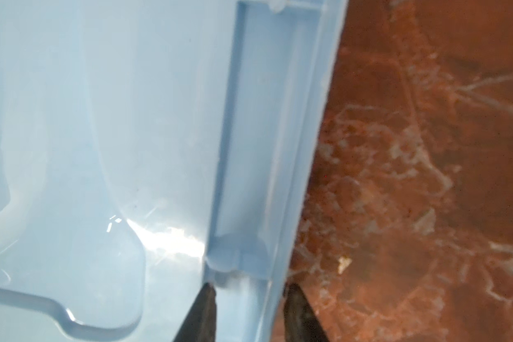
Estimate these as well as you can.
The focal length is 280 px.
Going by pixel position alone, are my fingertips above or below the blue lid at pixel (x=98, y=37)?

In the image, the fingertips are below the blue lid at pixel (x=98, y=37).

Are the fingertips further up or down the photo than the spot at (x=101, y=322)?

The fingertips are further up in the photo.

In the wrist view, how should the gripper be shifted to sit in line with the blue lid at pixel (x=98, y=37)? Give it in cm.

4.2 cm left and 7.5 cm up, roughly.

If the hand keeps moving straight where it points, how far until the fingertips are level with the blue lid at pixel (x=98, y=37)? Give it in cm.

2.3 cm forward.

